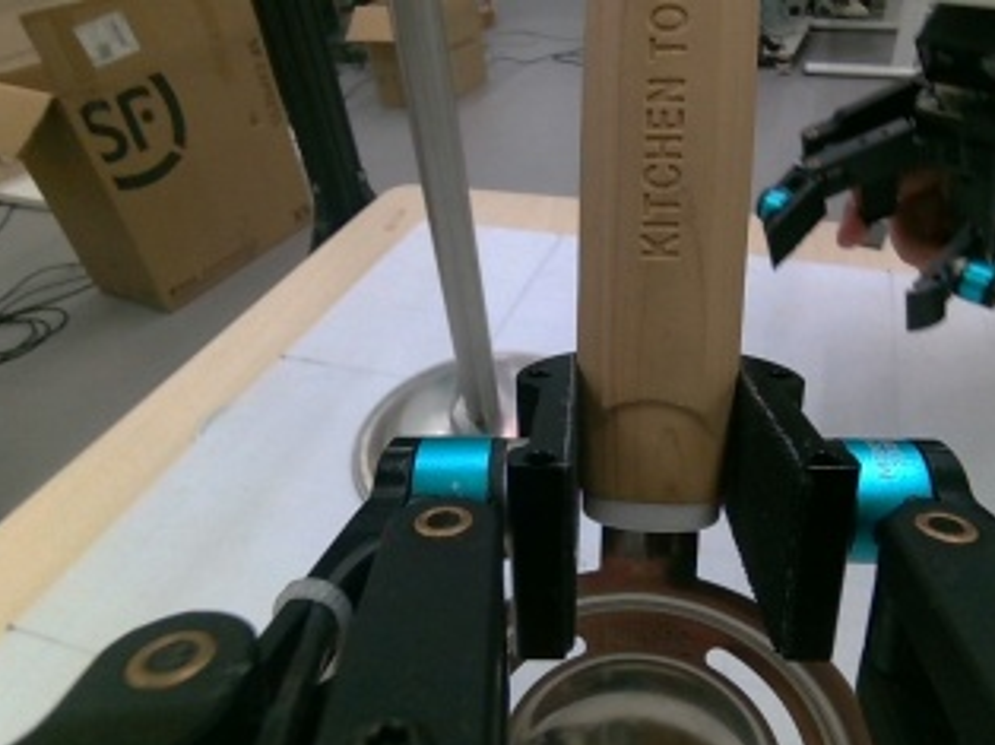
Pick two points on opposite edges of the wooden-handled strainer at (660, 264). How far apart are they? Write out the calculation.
Actual span ≈ 2.0 cm
Opposite edges: (581, 263), (743, 266)
Span in the image = sqrt((743 - 581)^2 + (266 - 263)^2) = 162 px
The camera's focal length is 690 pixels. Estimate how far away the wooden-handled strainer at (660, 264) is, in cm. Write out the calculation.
Depth = focal length * actual span / span in the image = 690 * 2.0 / 162 = 8.5 cm
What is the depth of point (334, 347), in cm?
45.9
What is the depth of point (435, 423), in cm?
38.7
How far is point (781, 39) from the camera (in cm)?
320.5
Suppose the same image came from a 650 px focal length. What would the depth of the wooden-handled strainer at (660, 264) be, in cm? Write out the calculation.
Depth = focal length * actual span / span in the image = 650 * 2.0 / 162 = 8.0 cm
